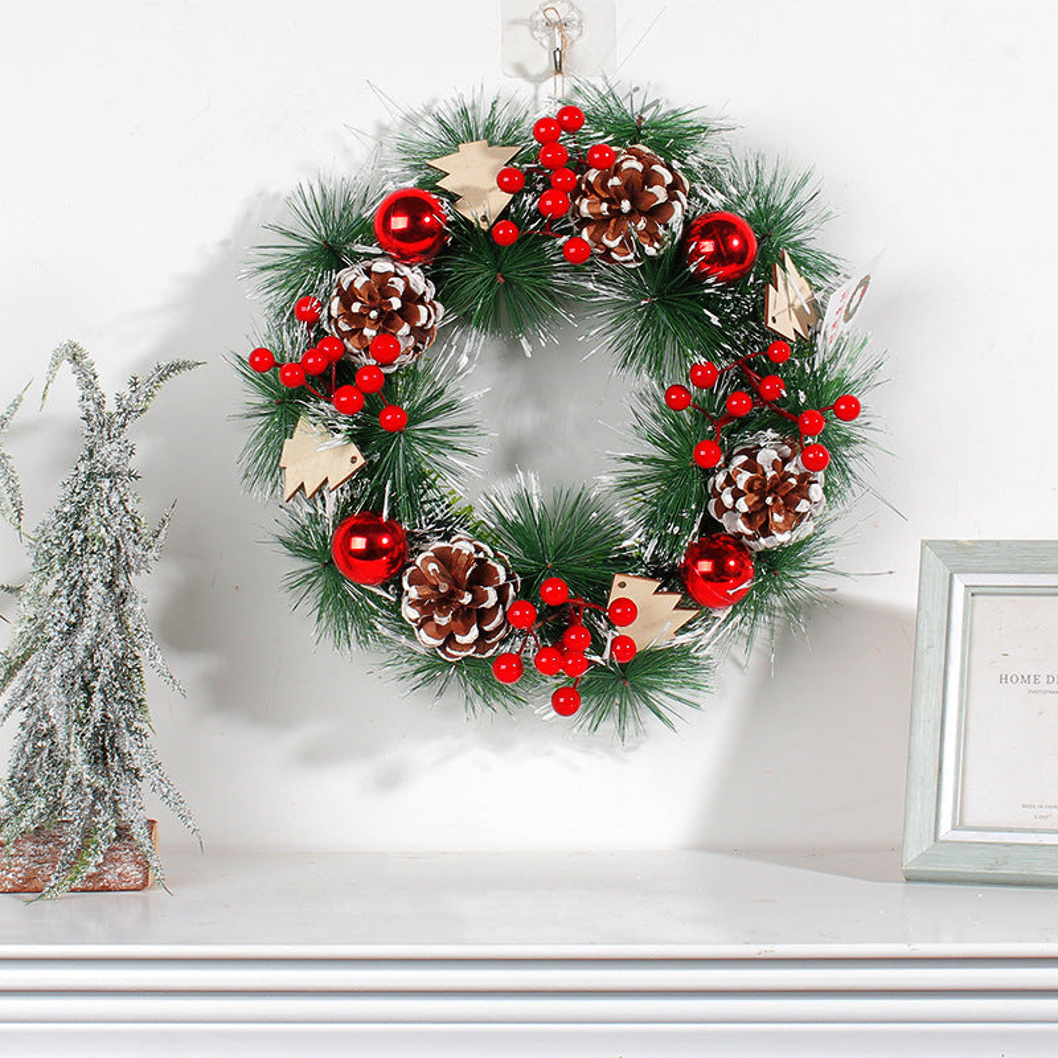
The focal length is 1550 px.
To grasp the red berry cluster at (754, 401), the gripper must open about 0.09 meters.
Edge to edge, the glossy red ball ornament at (369, 548) spans 0.04 meters.
The christmas wreath has a width of 0.30 meters.
The span of the pine cone at (458, 598) from edge to edge is 0.05 meters.
